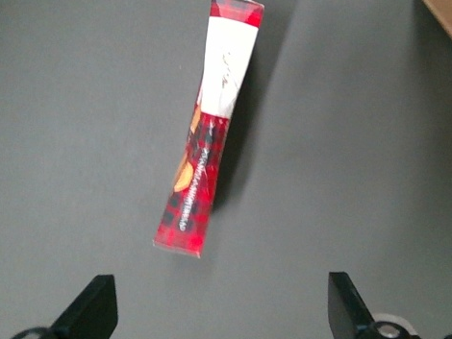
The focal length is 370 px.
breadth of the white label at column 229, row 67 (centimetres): 3.2
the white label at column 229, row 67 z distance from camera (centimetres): 28.1
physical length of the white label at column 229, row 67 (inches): 2.8
